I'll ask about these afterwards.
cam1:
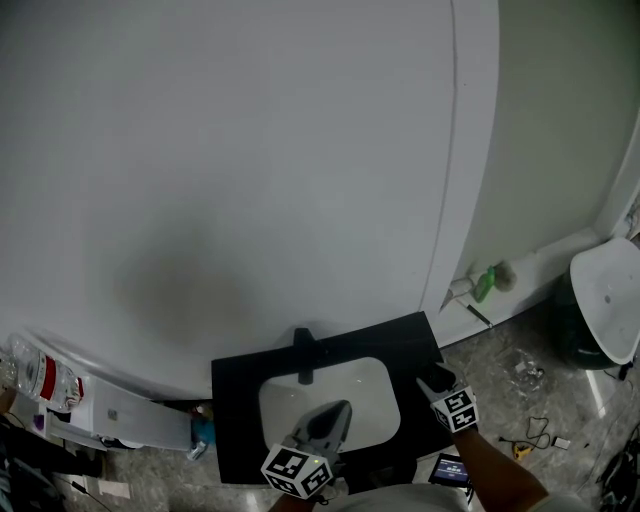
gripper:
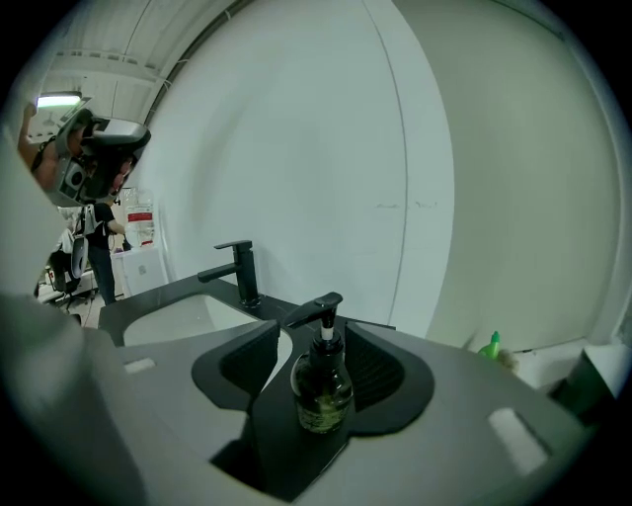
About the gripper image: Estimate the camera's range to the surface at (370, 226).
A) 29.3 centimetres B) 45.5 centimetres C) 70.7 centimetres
A) 29.3 centimetres
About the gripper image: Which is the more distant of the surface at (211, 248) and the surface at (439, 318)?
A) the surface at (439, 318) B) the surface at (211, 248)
B) the surface at (211, 248)
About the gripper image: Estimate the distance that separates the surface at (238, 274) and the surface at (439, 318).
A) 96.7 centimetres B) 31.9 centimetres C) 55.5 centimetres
C) 55.5 centimetres
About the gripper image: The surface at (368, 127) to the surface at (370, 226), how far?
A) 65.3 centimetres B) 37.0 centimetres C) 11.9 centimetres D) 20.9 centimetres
D) 20.9 centimetres
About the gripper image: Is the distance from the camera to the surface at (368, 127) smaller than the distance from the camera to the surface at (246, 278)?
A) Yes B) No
A) Yes
